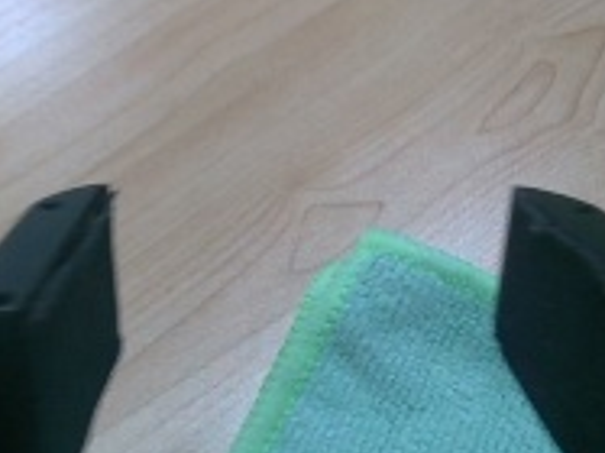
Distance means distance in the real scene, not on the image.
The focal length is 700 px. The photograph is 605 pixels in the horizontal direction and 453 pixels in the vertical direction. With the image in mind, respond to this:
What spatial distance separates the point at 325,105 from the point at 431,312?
6.8 centimetres

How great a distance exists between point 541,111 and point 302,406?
110mm

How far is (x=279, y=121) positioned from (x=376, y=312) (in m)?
0.063

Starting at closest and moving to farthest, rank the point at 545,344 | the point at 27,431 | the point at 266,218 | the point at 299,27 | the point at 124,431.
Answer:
the point at 27,431
the point at 545,344
the point at 124,431
the point at 266,218
the point at 299,27

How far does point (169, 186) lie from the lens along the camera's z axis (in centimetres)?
18.6

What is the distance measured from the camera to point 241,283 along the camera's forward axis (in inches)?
6.75

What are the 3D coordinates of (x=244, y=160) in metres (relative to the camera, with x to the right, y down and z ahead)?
(-0.016, -0.018, 0.191)

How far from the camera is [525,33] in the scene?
0.220 m

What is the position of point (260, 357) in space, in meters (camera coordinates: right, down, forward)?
(-0.010, 0.030, 0.162)

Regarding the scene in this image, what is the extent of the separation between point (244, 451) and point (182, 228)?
5.9 cm

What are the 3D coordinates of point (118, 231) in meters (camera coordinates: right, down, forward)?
(-0.047, 0.001, 0.178)

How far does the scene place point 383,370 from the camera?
0.162m

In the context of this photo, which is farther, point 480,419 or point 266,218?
point 266,218

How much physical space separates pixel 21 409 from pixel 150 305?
3.72 inches

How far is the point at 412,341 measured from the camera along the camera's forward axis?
0.166 m

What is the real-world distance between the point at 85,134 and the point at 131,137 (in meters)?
0.013

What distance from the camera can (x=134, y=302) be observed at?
0.168 metres

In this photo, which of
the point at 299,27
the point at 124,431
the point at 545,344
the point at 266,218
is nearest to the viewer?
the point at 545,344

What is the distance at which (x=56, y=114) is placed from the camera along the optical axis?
0.197m

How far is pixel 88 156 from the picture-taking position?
0.190m

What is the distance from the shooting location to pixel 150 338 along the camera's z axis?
0.163 m

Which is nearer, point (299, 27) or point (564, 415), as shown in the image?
point (564, 415)

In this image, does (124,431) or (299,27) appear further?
(299,27)
